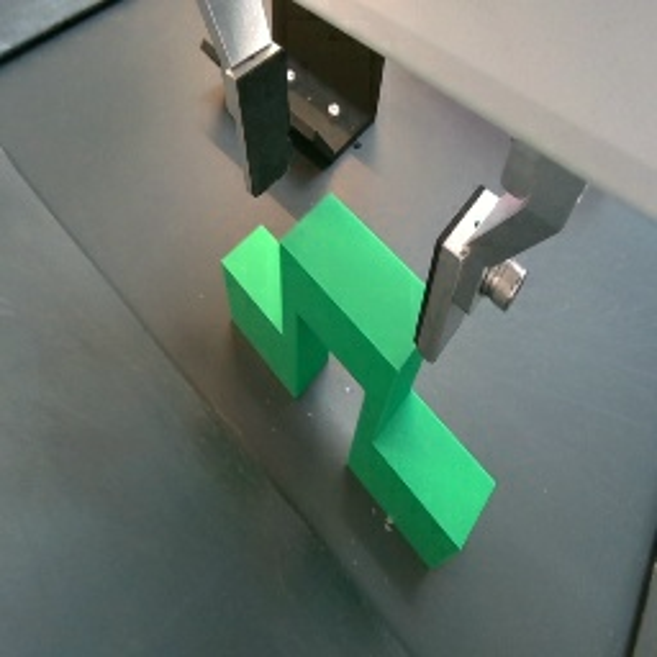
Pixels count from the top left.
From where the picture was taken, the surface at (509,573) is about 21 cm away.
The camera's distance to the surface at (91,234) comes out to 28 cm.
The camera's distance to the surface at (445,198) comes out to 32 cm.
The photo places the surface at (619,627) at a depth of 20 cm.
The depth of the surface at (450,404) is 25 cm.
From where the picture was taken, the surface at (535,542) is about 22 cm away.
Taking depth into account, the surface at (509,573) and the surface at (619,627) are 6 cm apart.
